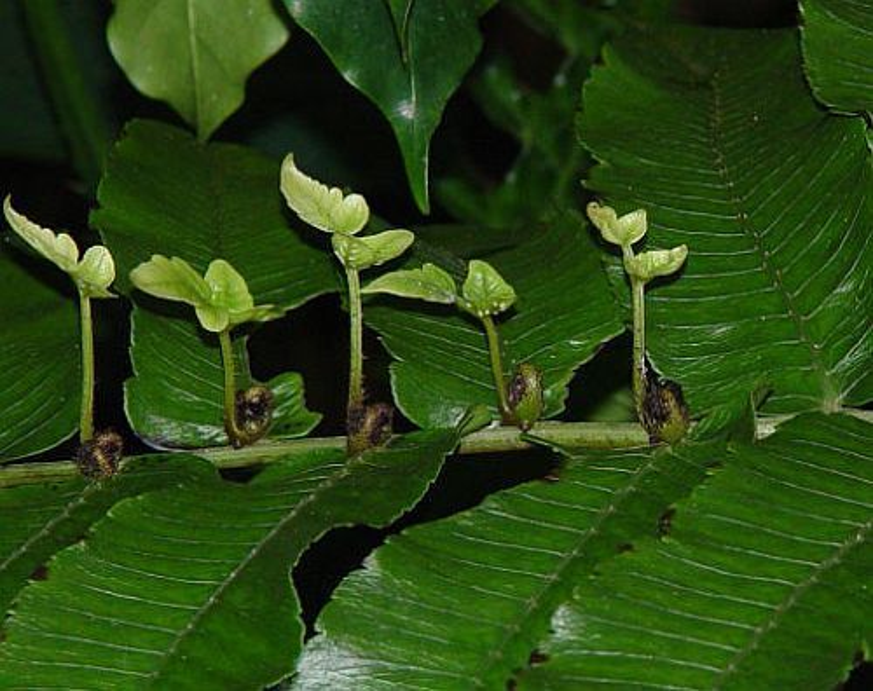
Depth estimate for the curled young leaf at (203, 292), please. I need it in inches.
Roughly 13.2 in.
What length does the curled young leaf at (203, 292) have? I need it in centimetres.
Roughly 2.0 cm.
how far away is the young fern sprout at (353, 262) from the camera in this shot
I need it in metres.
Roughly 0.332 m.
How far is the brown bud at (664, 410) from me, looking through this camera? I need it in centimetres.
Roughly 33.4 cm.
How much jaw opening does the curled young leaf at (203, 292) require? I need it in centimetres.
Roughly 0.8 cm.
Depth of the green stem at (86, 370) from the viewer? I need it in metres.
Roughly 0.338 m.
